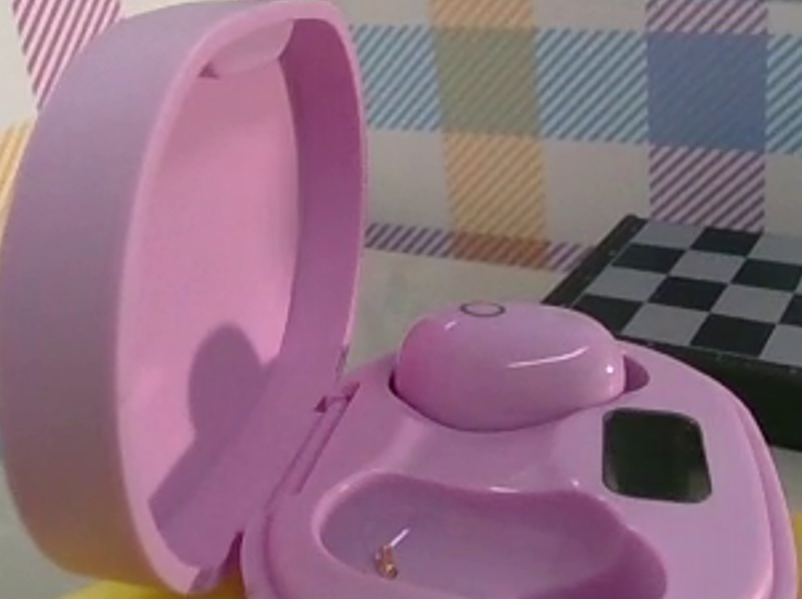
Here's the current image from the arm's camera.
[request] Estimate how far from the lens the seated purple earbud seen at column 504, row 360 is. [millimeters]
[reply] 90
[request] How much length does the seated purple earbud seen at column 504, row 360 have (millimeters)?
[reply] 21
